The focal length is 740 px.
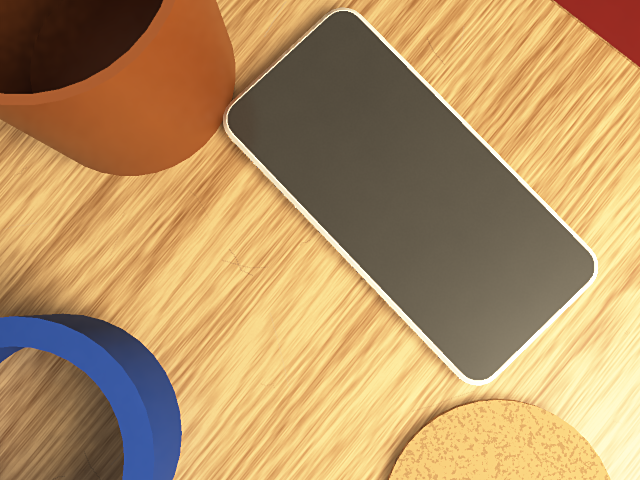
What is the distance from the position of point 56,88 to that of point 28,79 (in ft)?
0.037

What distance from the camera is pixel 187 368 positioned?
29.6 centimetres

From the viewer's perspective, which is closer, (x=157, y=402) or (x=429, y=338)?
(x=157, y=402)

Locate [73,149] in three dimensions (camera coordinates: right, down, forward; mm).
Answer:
(-84, -31, 250)

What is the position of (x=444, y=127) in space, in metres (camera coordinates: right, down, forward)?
(0.050, -0.045, 0.295)

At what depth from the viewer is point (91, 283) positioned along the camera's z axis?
0.298 meters

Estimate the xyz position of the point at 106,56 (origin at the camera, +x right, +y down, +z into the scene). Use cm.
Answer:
(-8.7, -7.5, 30.2)

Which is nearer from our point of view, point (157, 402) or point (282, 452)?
point (157, 402)

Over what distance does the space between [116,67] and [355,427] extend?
0.559ft

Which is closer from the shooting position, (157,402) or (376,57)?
(157,402)

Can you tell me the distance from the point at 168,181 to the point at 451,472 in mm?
162

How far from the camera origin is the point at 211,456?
0.960ft

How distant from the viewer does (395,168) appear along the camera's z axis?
0.963 feet

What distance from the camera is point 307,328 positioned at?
0.297 meters

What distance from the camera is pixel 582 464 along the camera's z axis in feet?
0.945

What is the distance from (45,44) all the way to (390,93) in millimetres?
143

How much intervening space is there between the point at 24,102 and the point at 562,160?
208 mm

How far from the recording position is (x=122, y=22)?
0.994 ft

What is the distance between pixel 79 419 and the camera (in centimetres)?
29.4

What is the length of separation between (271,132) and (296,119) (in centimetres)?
1.1

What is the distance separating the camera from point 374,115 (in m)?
0.295
